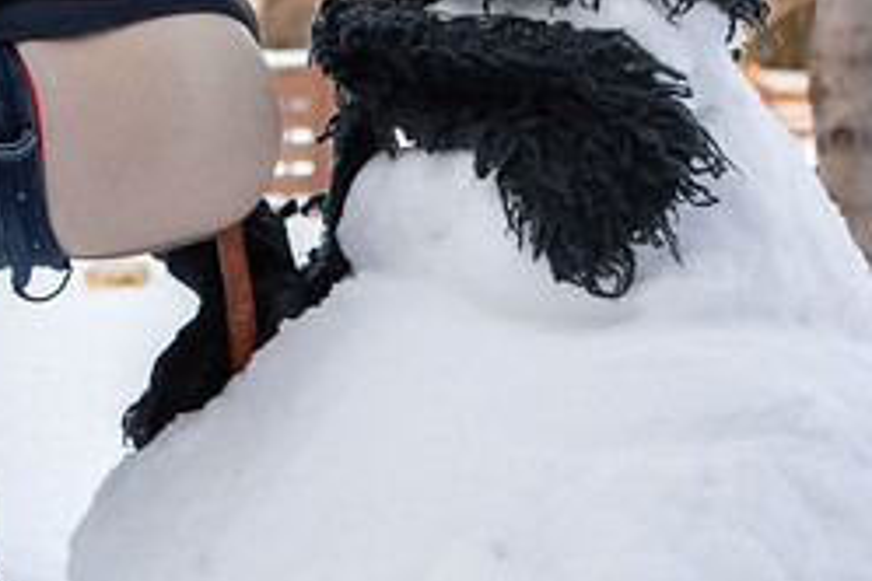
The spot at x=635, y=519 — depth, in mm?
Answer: 2026 millimetres
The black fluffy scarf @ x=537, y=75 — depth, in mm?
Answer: 2166 millimetres
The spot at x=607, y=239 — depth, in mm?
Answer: 2120 millimetres
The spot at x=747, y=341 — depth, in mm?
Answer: 2149 millimetres
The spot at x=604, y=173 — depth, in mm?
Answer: 2127 millimetres
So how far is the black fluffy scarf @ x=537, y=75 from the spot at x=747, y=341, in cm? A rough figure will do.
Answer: 29 centimetres
